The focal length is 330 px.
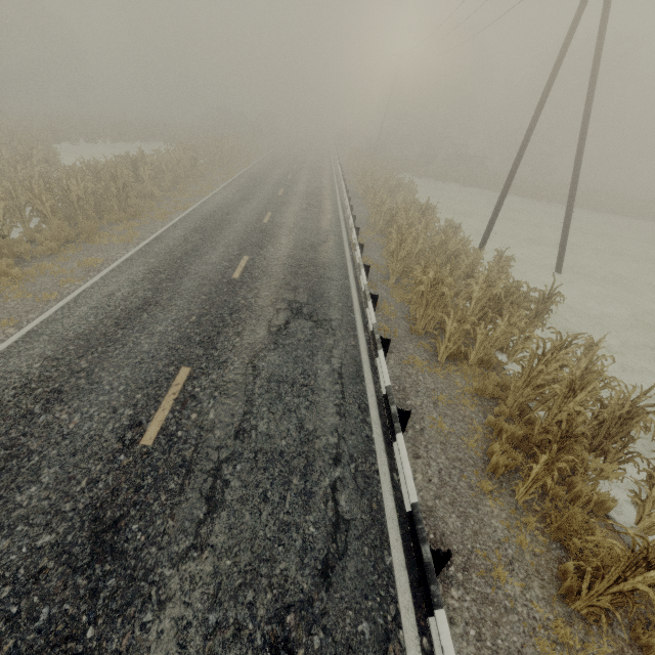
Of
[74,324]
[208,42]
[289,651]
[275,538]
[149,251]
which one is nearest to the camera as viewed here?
[289,651]

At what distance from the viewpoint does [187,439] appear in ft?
16.5

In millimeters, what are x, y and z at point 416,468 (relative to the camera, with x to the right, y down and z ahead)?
(1461, 2323, 5406)

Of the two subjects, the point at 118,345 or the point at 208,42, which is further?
the point at 208,42

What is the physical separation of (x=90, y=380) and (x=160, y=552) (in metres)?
3.47

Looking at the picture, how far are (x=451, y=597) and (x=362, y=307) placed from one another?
6864 mm

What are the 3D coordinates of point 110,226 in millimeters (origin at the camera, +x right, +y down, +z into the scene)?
(-8472, -3927, 12758)

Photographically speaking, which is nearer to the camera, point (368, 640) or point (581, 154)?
point (368, 640)

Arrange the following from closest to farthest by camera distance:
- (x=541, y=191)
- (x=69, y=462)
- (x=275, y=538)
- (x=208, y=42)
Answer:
(x=275, y=538), (x=69, y=462), (x=541, y=191), (x=208, y=42)

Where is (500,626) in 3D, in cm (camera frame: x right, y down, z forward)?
(202, 348, 381)

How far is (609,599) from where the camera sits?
12.3 ft

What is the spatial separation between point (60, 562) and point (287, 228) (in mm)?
12811

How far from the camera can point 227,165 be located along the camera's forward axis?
88.1 feet

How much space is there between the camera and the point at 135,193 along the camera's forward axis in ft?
47.5

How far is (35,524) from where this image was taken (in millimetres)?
3852

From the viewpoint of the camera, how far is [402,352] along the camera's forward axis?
812cm

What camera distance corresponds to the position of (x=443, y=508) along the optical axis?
492 cm

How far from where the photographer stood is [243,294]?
9.00m

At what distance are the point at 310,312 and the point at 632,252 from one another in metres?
25.3

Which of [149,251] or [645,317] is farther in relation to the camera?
[645,317]
